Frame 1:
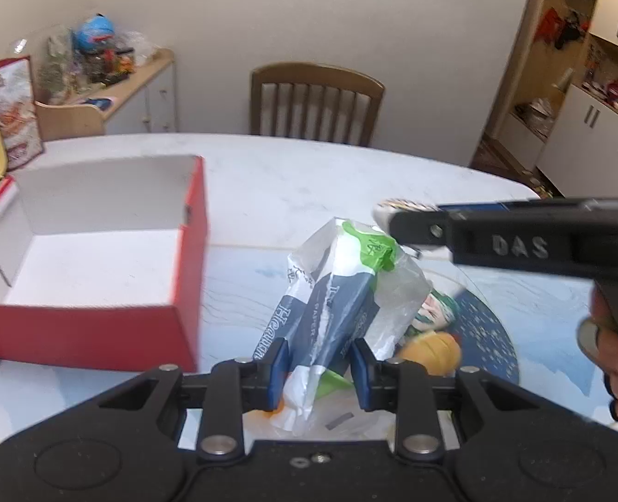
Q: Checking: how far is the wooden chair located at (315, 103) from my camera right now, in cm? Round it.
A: 115
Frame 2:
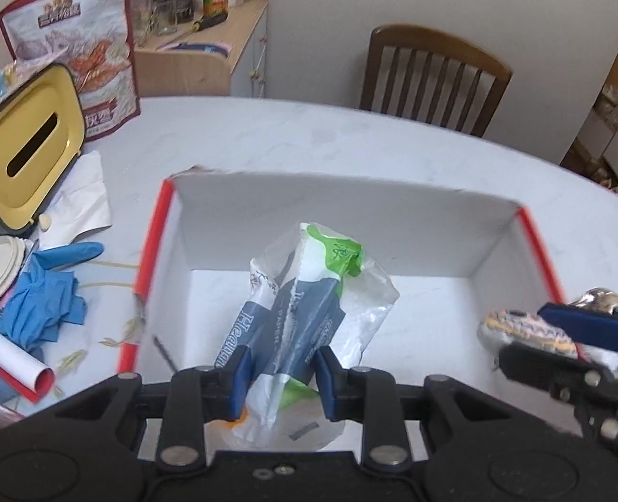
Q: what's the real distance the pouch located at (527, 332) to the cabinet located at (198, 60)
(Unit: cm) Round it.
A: 52
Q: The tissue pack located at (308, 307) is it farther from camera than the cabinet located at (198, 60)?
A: No.
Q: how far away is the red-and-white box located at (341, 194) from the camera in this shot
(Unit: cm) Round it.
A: 25
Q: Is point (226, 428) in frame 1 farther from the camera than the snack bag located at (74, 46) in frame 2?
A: No.
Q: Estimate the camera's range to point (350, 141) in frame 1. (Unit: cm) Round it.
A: 123
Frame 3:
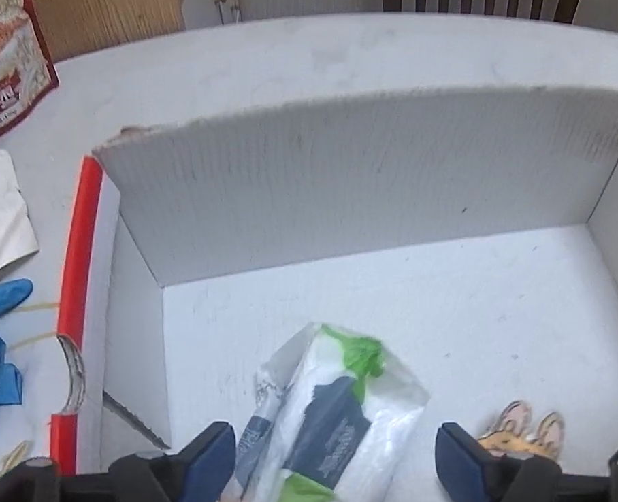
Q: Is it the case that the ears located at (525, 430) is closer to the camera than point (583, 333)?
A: Yes.
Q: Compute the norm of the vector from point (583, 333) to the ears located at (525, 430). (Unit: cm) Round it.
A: 9
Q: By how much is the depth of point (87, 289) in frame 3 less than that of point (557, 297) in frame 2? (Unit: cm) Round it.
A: 3
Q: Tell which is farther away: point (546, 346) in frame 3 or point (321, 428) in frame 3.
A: point (546, 346) in frame 3
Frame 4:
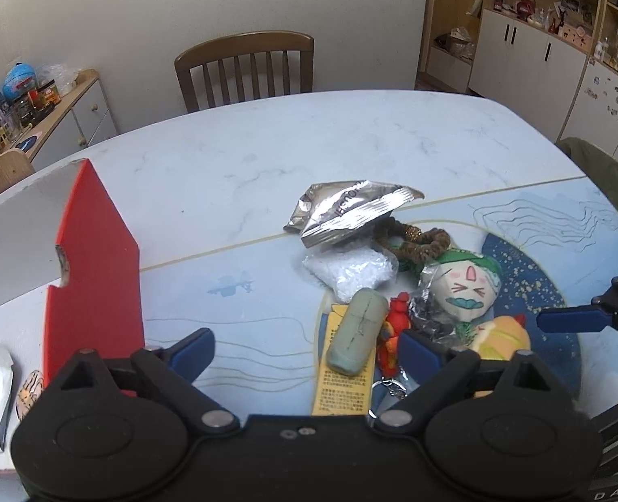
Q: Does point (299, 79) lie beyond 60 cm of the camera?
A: Yes.
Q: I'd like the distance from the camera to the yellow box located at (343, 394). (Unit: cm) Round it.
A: 15
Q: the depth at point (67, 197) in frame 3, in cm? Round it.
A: 35
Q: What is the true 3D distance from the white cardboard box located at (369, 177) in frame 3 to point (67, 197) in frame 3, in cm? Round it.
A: 23
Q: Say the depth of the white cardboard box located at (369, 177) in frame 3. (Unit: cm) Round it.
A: 25
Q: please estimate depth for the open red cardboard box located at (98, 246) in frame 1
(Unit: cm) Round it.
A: 39
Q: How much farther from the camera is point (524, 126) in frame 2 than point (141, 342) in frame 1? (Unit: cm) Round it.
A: 89
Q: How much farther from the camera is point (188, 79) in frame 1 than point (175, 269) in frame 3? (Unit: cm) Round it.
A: 83
